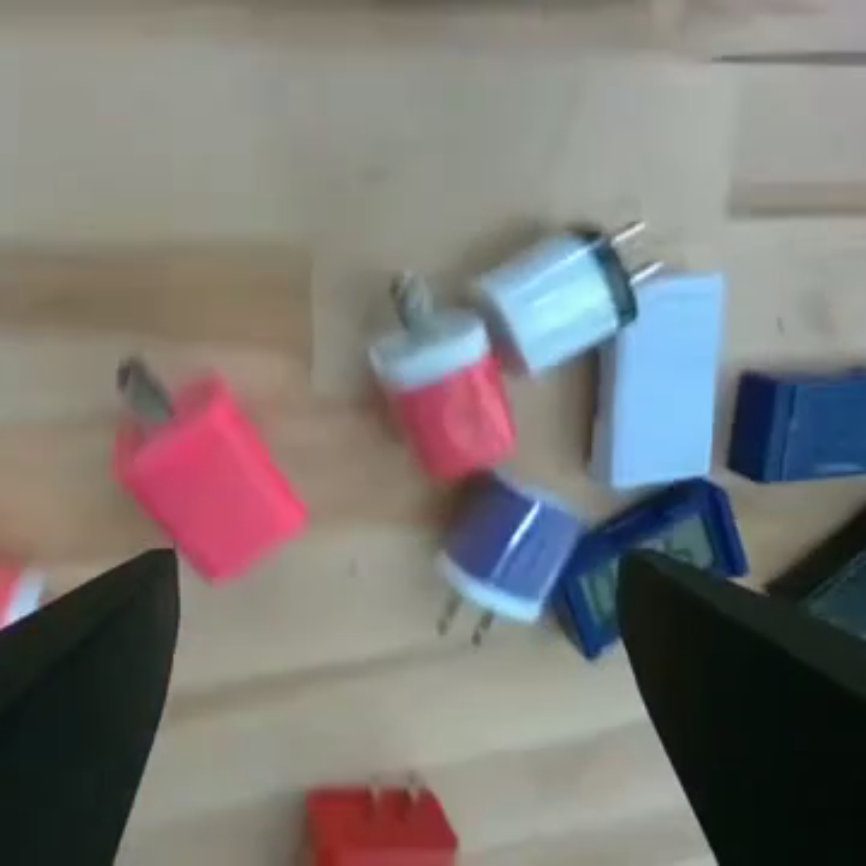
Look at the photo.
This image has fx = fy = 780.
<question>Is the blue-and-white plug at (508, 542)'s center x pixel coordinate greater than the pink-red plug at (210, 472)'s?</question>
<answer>yes</answer>
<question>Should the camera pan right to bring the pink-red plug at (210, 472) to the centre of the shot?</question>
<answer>no</answer>
